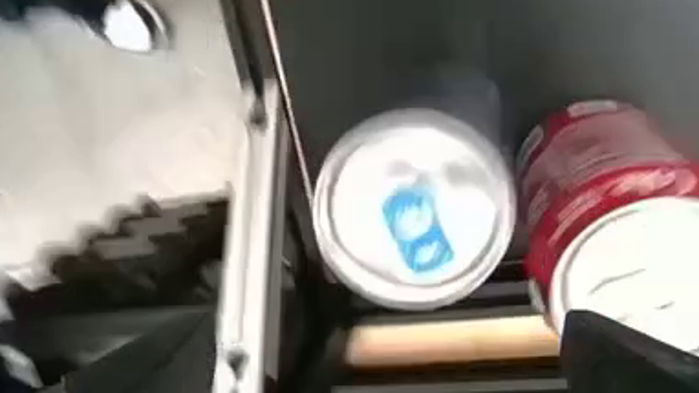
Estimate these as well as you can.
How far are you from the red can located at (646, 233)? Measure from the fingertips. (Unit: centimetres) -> 9.0
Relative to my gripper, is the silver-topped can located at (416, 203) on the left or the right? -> right
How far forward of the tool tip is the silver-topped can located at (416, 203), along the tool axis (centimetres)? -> 7.9
